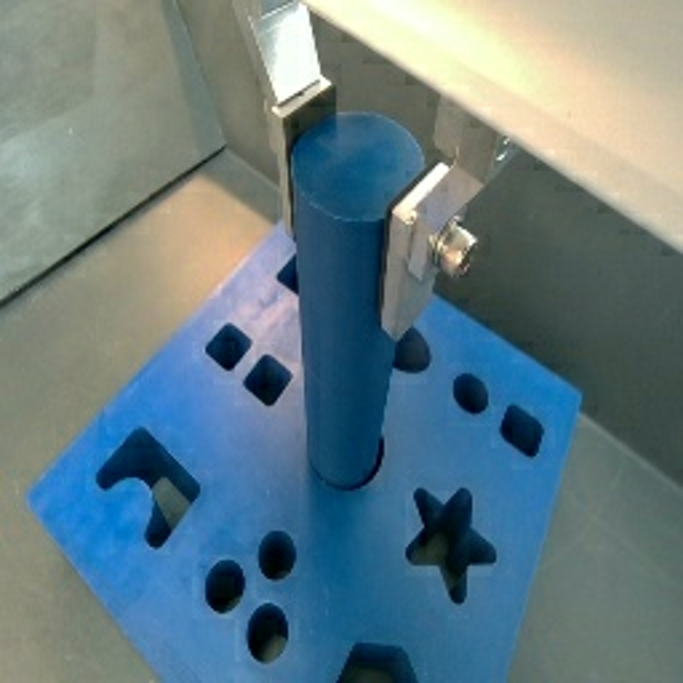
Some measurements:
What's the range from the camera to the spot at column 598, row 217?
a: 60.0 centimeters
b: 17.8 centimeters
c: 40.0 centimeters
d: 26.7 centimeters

d

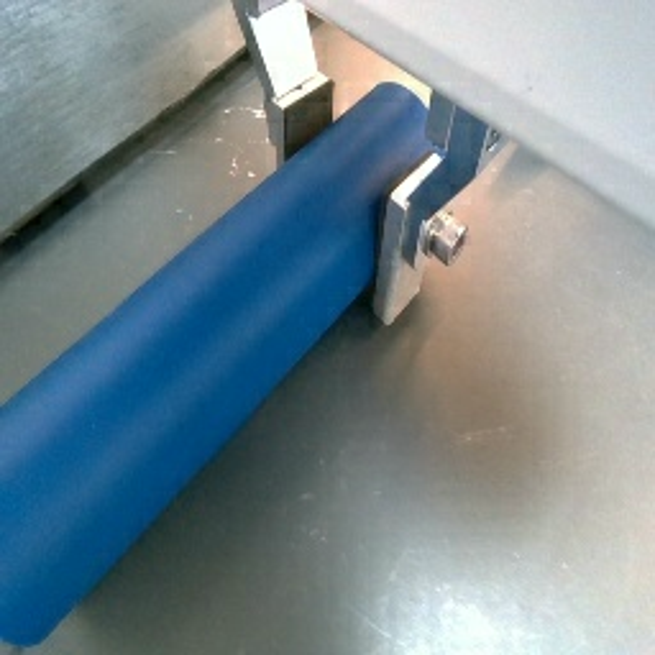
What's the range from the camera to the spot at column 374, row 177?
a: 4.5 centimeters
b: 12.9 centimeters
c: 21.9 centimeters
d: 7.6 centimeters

b

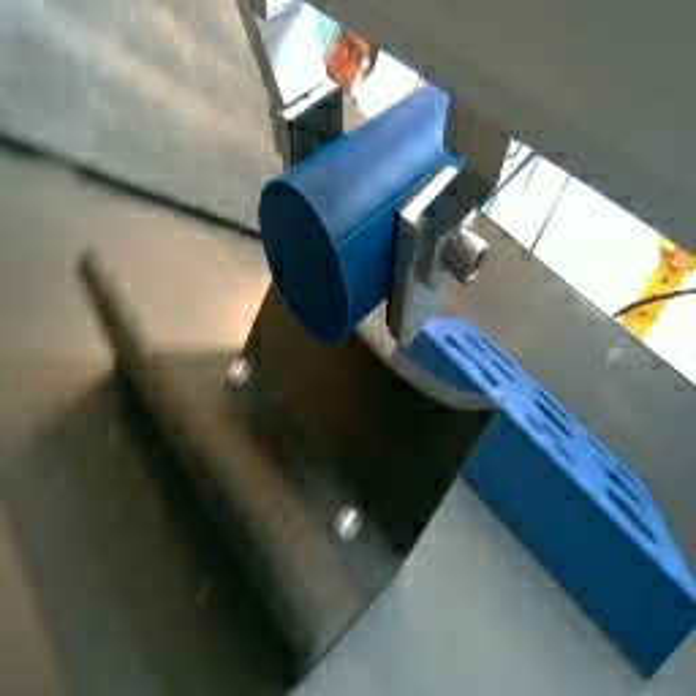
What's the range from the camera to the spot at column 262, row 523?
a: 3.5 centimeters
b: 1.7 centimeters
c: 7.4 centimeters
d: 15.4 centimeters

d

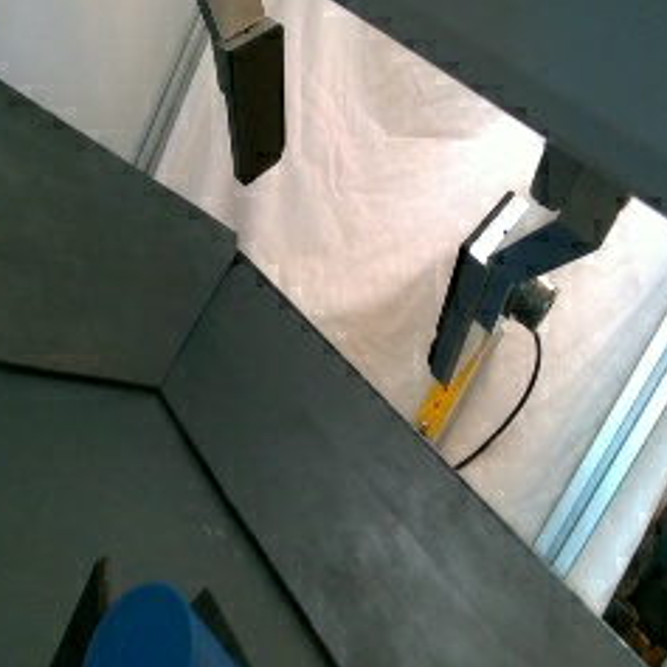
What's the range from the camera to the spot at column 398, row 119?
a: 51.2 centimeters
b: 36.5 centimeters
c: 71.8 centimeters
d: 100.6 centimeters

c

